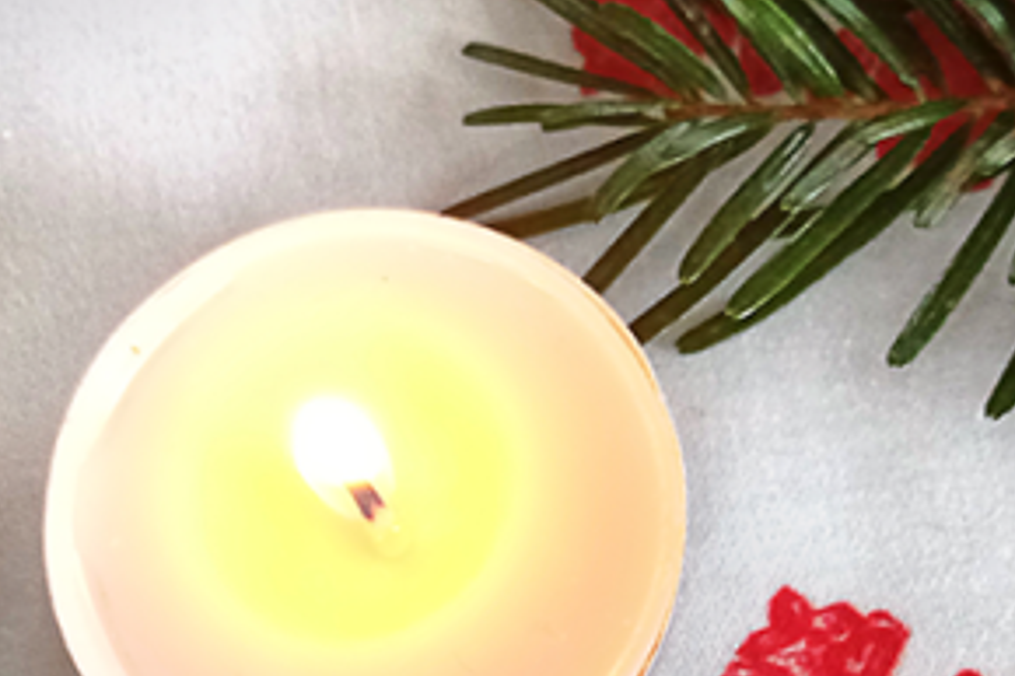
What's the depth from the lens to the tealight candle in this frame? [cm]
roughly 14.0 centimeters
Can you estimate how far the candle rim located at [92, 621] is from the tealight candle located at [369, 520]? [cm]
roughly 1.8 centimeters
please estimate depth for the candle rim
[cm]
roughly 13.9 centimeters
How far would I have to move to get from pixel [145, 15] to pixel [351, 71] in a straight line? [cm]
roughly 1.4 centimeters
